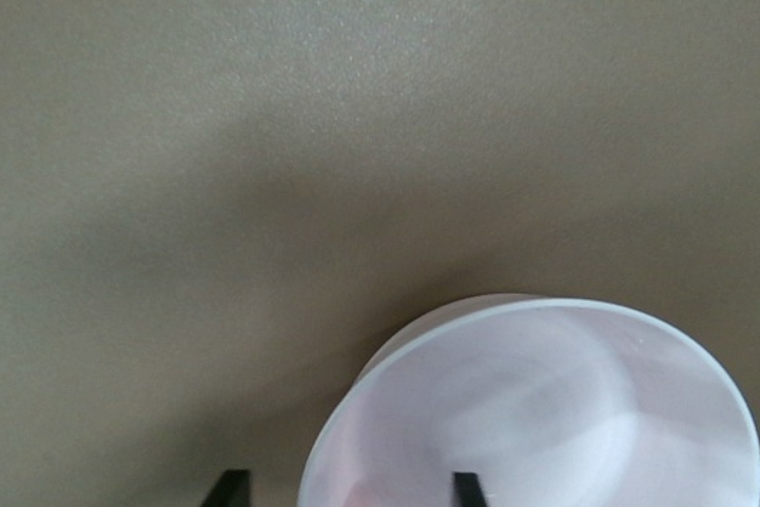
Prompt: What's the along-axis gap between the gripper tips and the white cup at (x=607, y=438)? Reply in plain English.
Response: Along the gripper's pointing direction, the white cup lies ahead of the fingertips by 21 mm.

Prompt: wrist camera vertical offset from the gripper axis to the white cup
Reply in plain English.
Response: In the wrist camera image, the vertical offset of the white cup from the gripper's pointing line is 10 mm up.

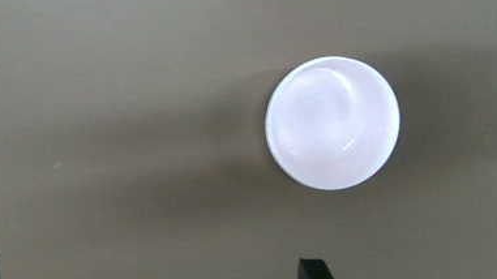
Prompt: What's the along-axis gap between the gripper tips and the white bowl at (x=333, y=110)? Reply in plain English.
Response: Along the gripper's pointing direction, the white bowl lies ahead of the fingertips by 326 mm.

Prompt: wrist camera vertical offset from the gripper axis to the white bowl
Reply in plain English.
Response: In the wrist camera image, the vertical offset of the white bowl from the gripper's pointing line is 2 mm up.

